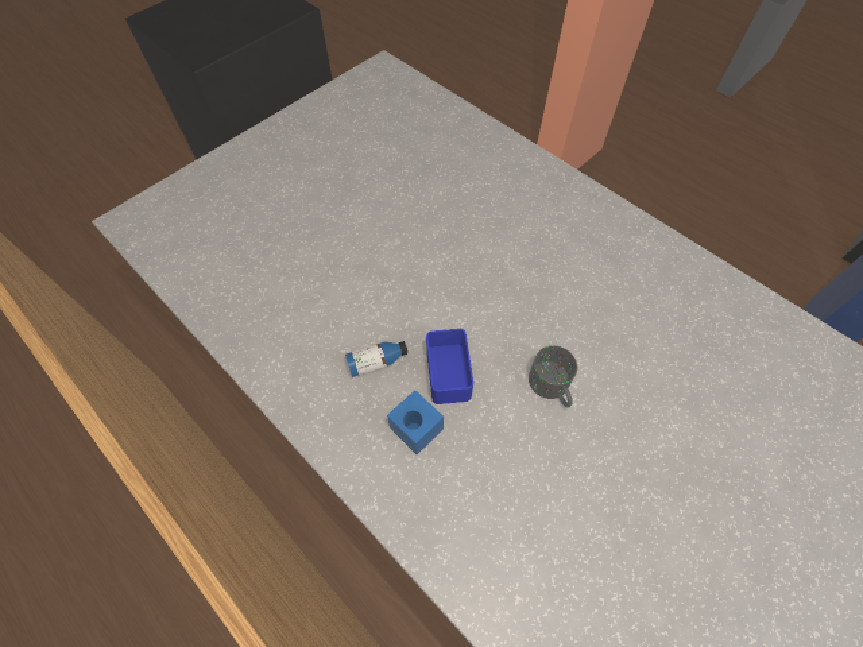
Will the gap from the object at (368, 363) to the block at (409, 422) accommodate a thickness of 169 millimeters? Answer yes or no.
No

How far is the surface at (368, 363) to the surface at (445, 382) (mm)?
171

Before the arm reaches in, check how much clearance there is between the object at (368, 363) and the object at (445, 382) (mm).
42

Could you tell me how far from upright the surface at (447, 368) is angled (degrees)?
90

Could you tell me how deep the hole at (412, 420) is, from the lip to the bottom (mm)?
73

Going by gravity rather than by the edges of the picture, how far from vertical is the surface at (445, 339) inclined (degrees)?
1

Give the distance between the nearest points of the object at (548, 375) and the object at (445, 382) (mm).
128

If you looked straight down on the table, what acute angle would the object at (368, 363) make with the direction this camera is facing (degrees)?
70

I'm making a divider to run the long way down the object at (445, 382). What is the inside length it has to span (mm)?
133

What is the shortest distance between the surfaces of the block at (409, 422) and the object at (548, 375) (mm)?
212

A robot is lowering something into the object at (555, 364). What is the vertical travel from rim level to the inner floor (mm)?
69

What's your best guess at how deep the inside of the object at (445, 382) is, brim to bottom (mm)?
67

